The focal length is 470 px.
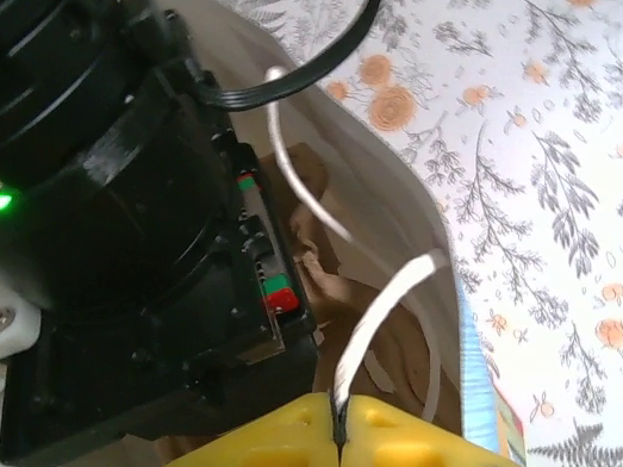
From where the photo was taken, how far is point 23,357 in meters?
0.11

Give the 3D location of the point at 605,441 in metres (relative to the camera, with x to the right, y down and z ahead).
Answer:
(0.188, 0.133, 0.281)

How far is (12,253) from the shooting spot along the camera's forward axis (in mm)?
84

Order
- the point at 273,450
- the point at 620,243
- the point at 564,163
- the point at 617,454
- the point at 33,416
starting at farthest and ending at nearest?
the point at 564,163 → the point at 620,243 → the point at 617,454 → the point at 33,416 → the point at 273,450

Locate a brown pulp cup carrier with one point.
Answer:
(321, 262)

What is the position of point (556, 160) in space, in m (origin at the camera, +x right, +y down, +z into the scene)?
(0.178, -0.053, 0.329)

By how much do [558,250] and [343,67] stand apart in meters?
0.24

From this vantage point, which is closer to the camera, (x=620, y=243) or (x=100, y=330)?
(x=100, y=330)

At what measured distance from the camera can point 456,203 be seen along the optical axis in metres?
0.35

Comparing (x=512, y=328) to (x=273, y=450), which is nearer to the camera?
(x=273, y=450)

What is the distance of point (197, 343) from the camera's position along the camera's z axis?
9.7 cm

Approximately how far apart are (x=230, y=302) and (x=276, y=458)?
0.04 meters

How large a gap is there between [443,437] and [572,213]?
11.77 inches

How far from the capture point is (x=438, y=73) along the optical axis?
0.38 m

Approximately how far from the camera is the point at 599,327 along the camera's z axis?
0.30 metres

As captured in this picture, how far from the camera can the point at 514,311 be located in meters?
0.32

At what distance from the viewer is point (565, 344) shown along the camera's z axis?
0.30 meters

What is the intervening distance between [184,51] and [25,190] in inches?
1.50
